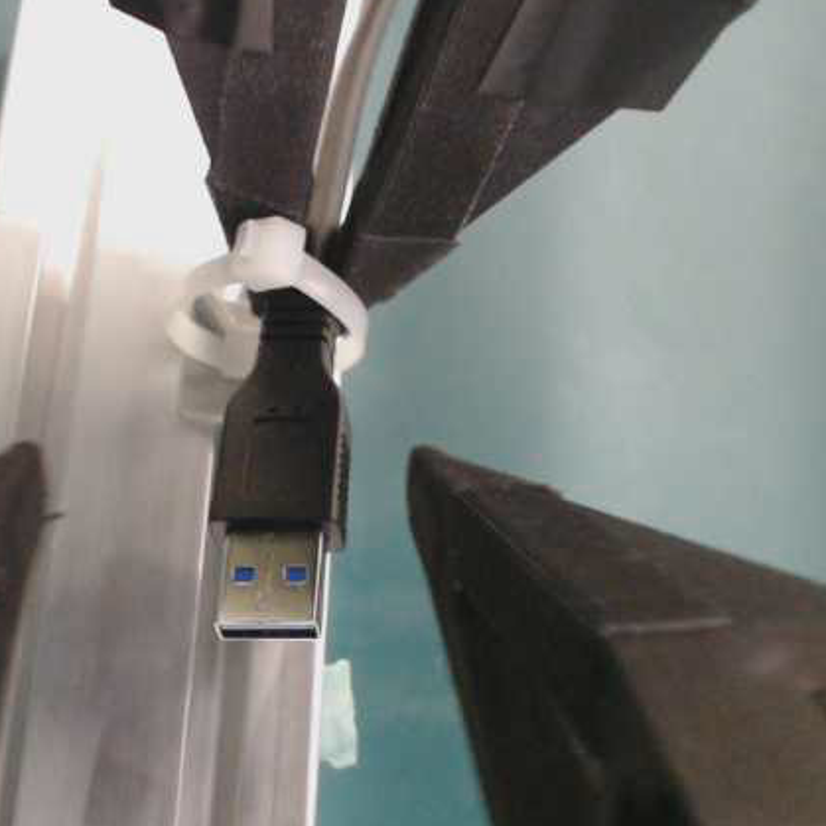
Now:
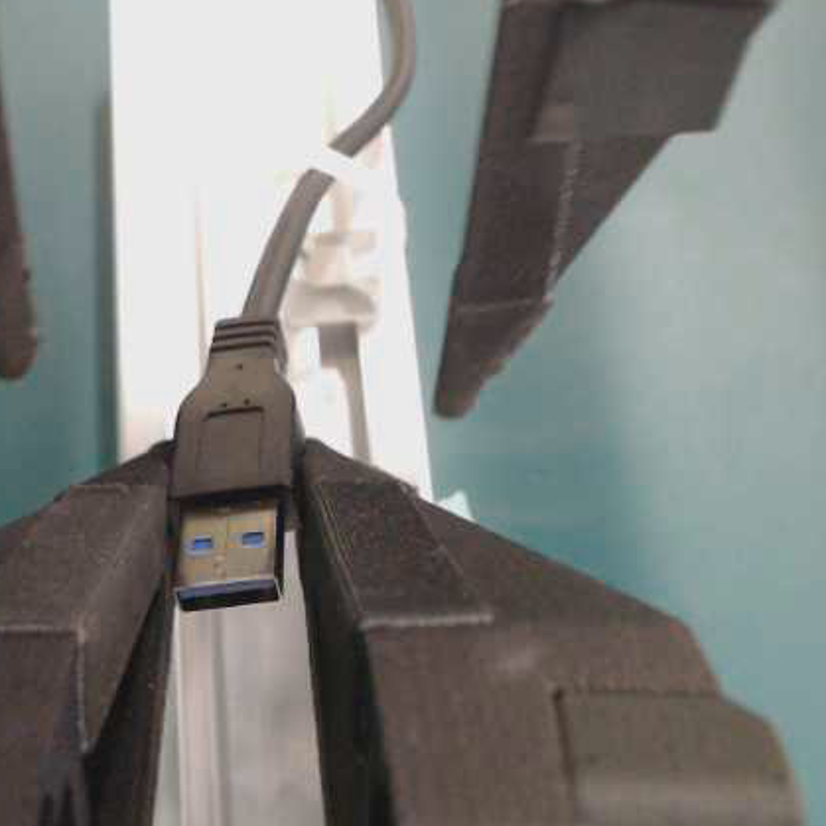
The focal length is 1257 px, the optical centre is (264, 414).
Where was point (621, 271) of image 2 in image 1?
[587, 414]
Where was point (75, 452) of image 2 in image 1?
out of view
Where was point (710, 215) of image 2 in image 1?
[698, 370]
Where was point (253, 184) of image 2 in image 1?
[166, 209]
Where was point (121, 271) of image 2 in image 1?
out of view
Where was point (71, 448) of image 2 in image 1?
out of view
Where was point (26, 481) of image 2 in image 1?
out of view
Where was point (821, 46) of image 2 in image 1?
out of view
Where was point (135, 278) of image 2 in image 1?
out of view
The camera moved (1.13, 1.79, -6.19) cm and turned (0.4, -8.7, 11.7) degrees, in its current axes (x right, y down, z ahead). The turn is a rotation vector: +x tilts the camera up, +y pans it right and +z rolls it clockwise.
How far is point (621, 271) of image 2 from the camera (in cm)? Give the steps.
Match in image 1: (587, 414)
Lens distortion: small
With the camera's turn undone = (587, 414) rotated by (-0.4, 8.7, -11.7) degrees = (793, 334)
Shift in x = 793 - 621 = 172 px
Pixels from centre = 793 - 264 = 529 px
Depth = (focal length * move right - pixels from centre * move ahead) / shift = (1257 * 1.13 - 529 * (-6.19)) / 172 = (1420.41 - (-3274.51)) / 172 = 4694.92 / 172 = 27.3 cm
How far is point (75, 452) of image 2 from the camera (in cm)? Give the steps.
Match in image 1: out of view, so can't triangulate
Depth by eye ~ 27.5 cm
